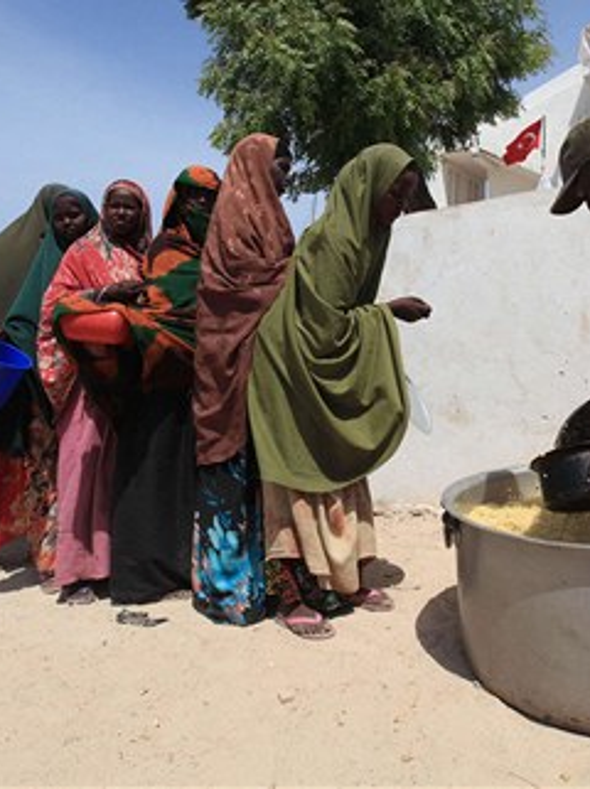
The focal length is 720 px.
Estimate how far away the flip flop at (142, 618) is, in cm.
301.0
